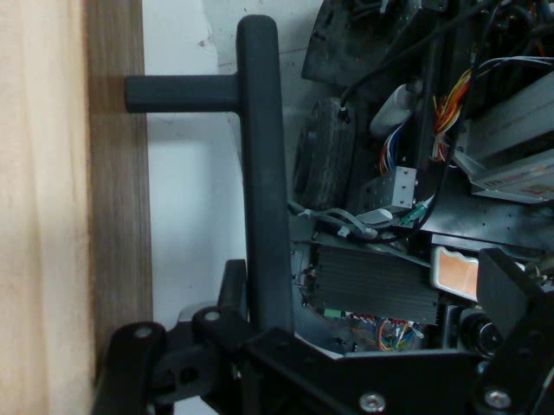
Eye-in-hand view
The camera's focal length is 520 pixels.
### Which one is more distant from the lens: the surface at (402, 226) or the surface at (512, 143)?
the surface at (402, 226)

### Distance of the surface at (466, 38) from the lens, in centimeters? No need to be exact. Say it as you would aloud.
fifty-three centimetres

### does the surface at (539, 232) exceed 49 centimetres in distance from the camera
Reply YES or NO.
YES

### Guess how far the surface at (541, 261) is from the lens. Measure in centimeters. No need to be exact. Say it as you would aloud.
sixty-four centimetres

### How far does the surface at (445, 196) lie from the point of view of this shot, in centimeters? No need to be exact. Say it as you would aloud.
sixty-two centimetres

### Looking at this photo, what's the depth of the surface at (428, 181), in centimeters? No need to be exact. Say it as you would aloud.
fifty-seven centimetres

